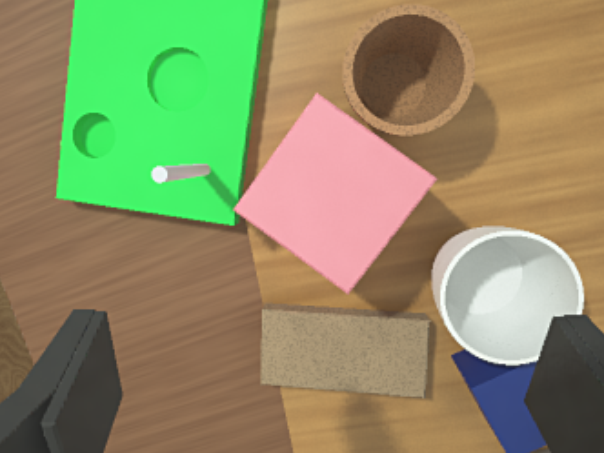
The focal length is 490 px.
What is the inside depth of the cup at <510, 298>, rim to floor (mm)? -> 37
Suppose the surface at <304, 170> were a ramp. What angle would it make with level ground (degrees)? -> 0
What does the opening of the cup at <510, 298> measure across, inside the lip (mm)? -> 45
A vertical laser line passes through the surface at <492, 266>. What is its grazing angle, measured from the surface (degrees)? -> 90
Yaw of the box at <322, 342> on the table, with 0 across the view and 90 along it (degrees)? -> 2
